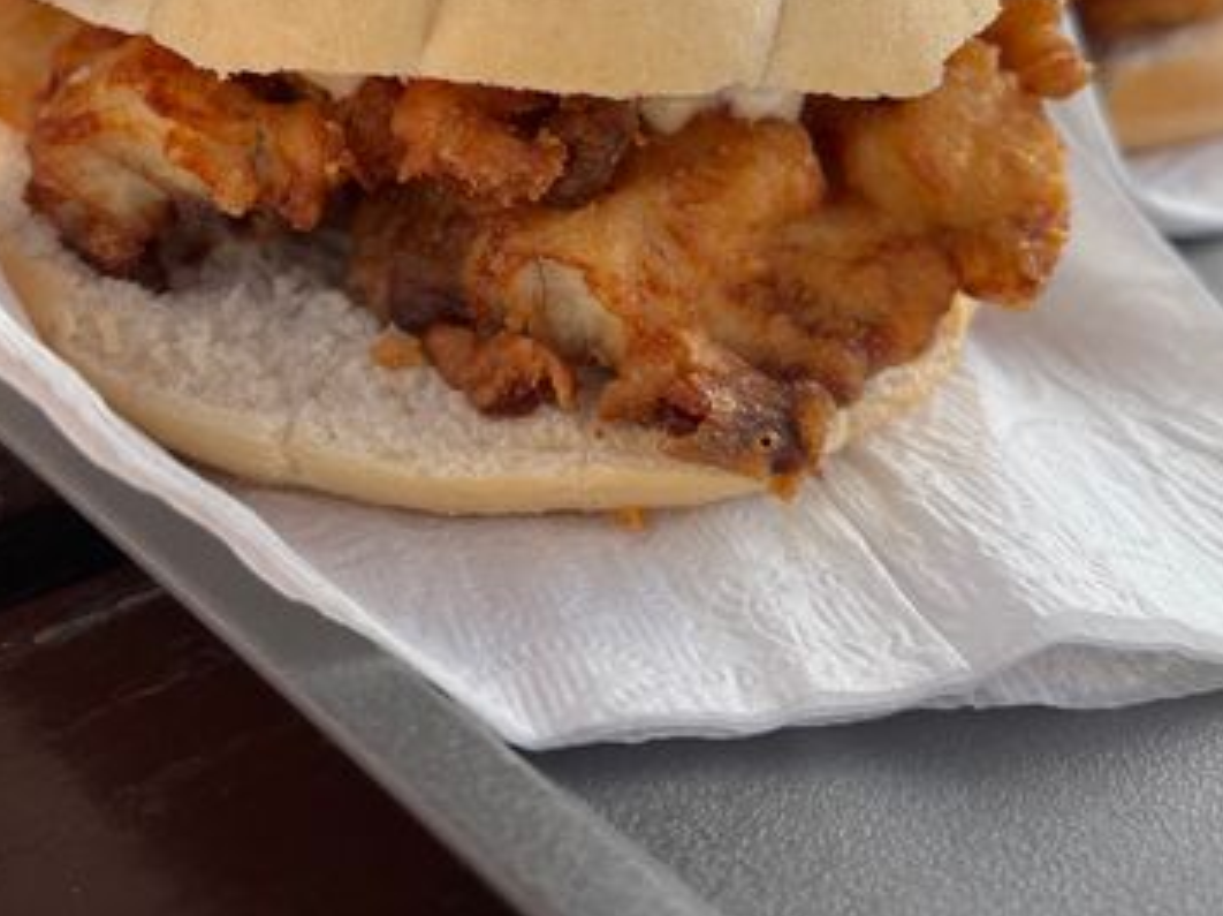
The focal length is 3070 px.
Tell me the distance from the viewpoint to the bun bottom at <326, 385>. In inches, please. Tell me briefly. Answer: 12.8 in, roughly.
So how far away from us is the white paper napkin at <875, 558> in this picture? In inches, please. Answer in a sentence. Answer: It's 12.5 in away.
